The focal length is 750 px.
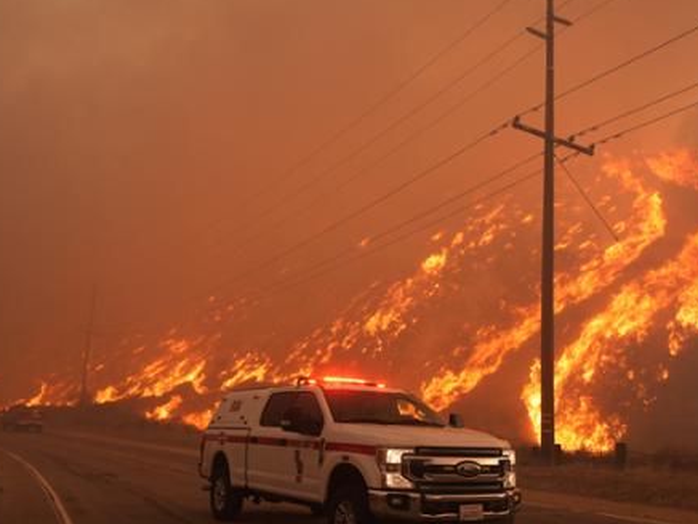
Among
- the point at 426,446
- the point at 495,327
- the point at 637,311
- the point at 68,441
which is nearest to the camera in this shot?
the point at 426,446

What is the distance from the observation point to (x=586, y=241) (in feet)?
218

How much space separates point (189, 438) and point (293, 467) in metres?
38.9

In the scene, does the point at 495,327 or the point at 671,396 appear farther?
the point at 495,327

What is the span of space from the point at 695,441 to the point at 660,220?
2444 centimetres

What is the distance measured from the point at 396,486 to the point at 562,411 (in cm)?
4140

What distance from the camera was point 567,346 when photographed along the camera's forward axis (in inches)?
2075

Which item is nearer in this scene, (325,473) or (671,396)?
(325,473)

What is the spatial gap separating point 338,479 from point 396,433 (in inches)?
43.8

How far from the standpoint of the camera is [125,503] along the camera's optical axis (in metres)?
15.4

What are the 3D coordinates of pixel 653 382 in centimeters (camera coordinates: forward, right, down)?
(4688, 1925, 759)

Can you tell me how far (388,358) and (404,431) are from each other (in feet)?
199

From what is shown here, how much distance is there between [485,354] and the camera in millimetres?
60187

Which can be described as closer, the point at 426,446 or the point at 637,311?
the point at 426,446

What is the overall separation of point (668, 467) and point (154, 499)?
15467mm

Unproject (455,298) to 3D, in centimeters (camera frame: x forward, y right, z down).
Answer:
(7252, 1033, 359)

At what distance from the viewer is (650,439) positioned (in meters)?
43.4

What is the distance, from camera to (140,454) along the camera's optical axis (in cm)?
3225

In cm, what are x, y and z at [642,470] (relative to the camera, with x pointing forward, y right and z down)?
(2213, 877, 622)

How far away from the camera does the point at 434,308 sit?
240 feet

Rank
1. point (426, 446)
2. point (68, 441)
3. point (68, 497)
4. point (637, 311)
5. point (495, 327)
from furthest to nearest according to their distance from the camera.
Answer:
point (495, 327)
point (637, 311)
point (68, 441)
point (68, 497)
point (426, 446)

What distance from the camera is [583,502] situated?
56.1 ft

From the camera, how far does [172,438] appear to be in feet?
158
